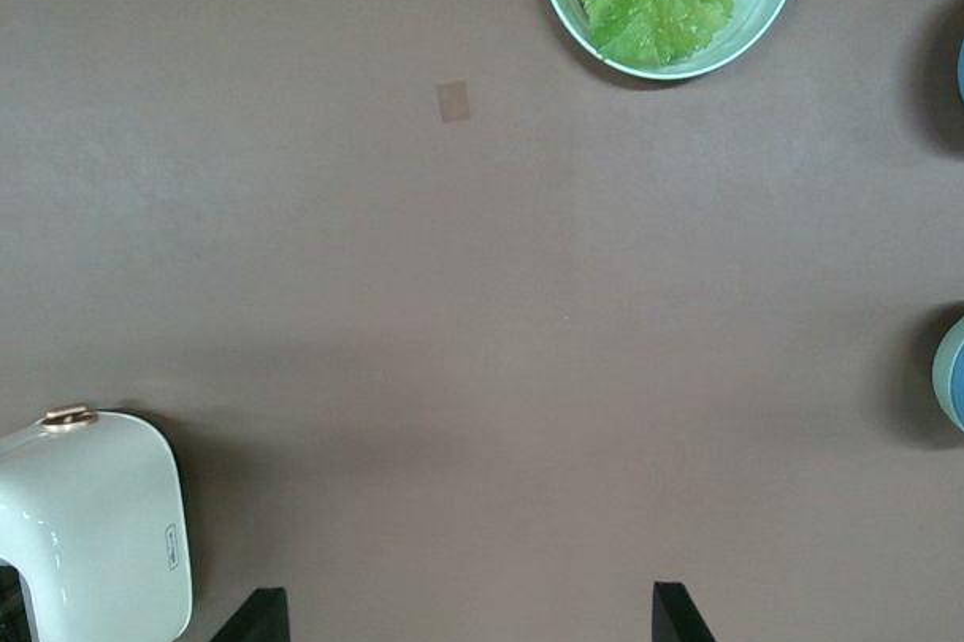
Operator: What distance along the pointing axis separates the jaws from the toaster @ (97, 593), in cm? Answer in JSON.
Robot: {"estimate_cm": 26.8}
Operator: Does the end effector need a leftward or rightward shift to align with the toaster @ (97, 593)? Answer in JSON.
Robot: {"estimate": "left"}
